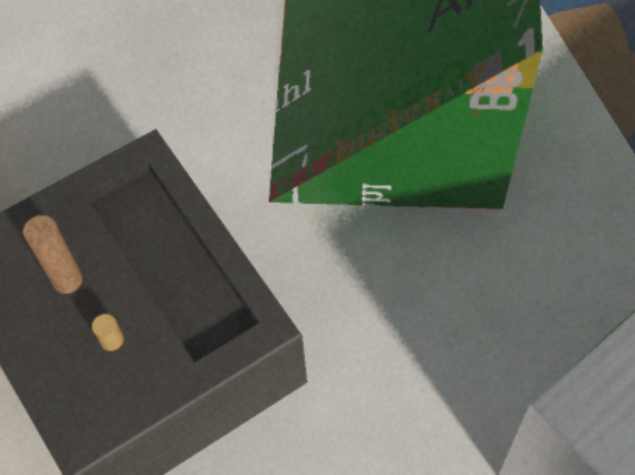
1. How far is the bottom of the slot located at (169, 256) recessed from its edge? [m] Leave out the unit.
0.005
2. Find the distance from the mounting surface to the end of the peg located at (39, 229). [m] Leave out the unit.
0.024
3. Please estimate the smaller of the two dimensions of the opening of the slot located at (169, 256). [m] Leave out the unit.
0.016
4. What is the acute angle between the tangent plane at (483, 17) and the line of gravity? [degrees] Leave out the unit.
41
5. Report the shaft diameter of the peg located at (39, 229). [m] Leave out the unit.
0.006
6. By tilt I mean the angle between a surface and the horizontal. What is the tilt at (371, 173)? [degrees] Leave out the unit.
90
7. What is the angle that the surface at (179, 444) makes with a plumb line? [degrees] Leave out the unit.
0
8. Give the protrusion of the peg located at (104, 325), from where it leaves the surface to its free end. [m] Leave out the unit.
0.008
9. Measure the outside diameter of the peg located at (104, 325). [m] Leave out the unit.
0.005
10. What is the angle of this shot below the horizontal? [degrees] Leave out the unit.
63
